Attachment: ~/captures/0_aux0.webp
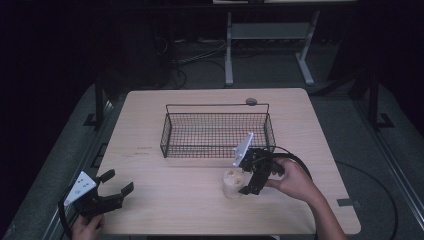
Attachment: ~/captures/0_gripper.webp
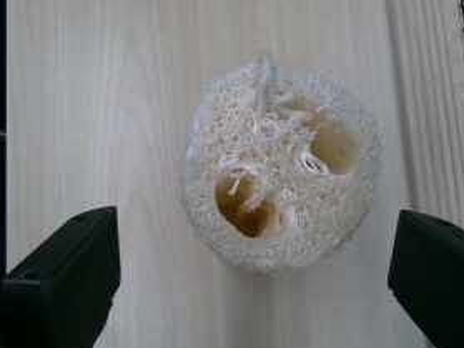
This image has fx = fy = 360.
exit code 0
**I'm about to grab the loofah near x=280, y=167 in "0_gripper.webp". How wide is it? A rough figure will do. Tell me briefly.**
It measures about 2 in.

